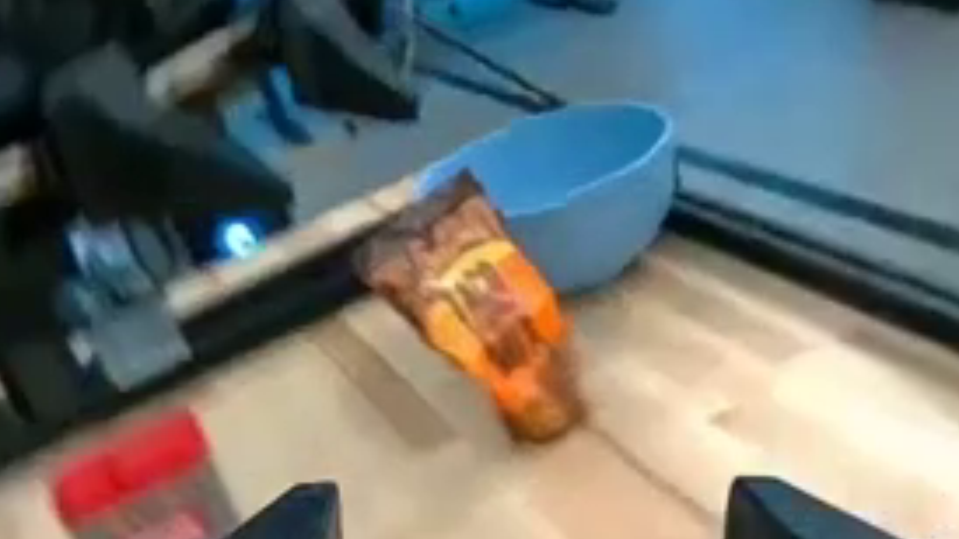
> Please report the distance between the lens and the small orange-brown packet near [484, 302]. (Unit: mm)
515 mm
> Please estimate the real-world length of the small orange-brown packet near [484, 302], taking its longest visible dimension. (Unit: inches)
4.7 in
